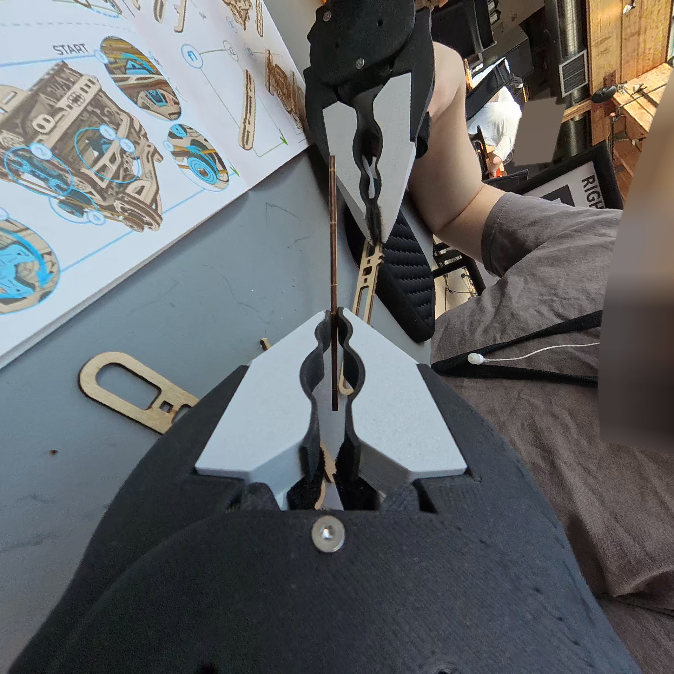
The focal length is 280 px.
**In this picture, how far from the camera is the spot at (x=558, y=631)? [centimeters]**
4.0 centimeters or so.

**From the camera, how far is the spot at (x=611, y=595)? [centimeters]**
Around 19.8 centimeters.

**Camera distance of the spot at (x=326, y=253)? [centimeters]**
Around 22.0 centimeters.

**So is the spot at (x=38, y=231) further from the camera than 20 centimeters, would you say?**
No.

